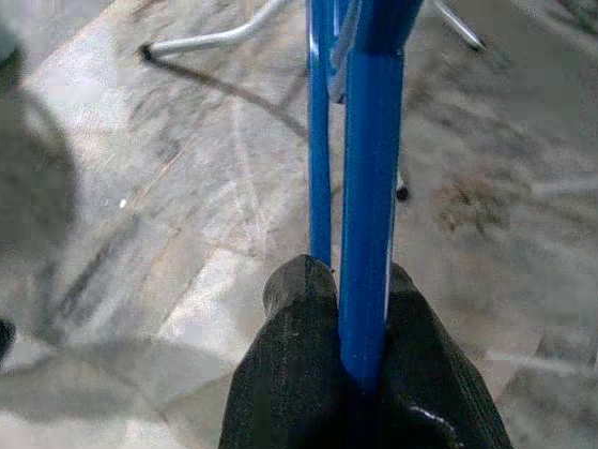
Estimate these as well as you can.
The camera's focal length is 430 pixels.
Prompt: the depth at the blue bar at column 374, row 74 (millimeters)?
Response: roughly 56 millimeters

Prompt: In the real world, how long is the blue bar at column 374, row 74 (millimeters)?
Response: roughly 46 millimeters

